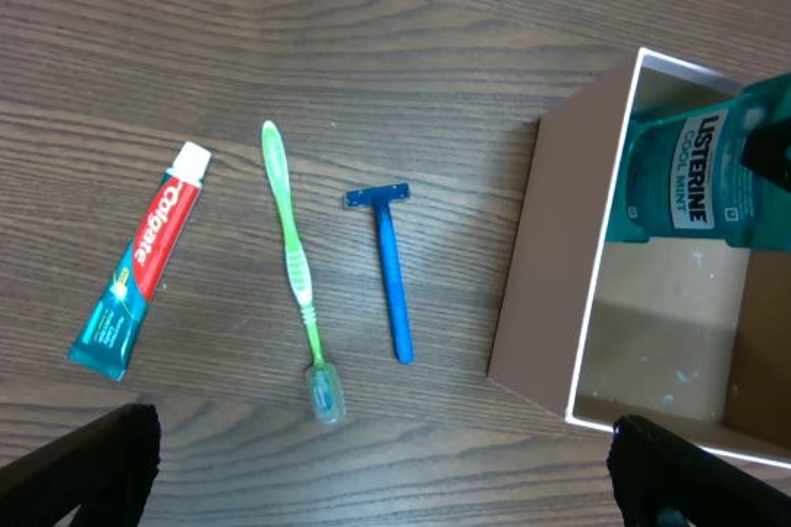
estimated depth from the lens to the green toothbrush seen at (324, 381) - 0.280m.
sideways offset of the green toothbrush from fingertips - Left by 0.033m.
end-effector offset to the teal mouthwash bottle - Right by 0.143m, up by 0.005m, forward by 0.138m.
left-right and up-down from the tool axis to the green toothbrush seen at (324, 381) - Left by 0.033m, down by 0.112m.
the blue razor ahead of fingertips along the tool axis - 0.216m.
